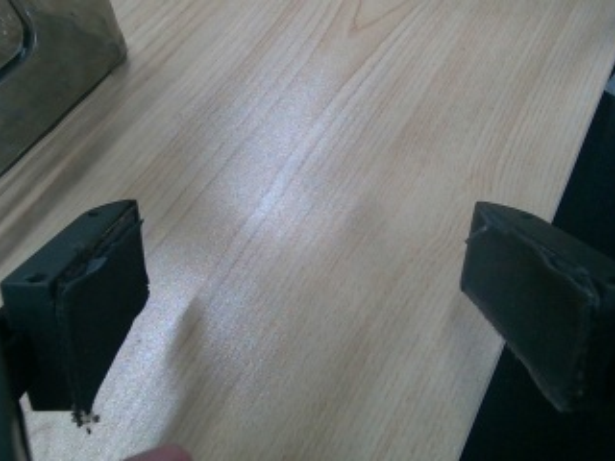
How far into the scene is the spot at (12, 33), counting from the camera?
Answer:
About 4 inches.
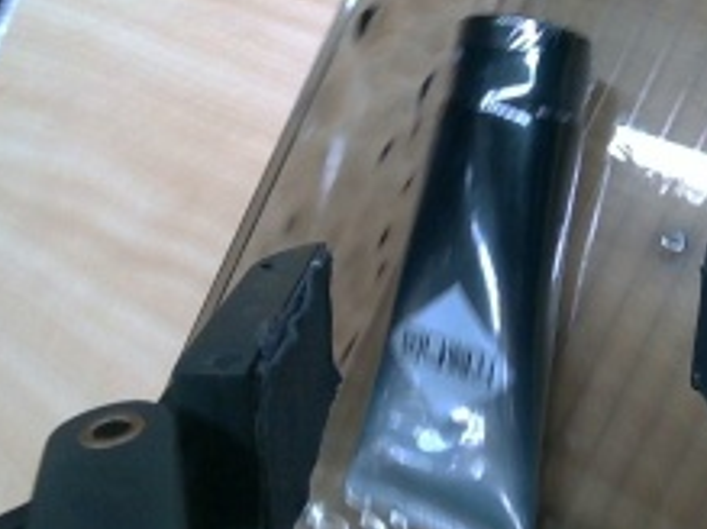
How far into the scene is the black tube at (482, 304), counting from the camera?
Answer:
About 7 inches.
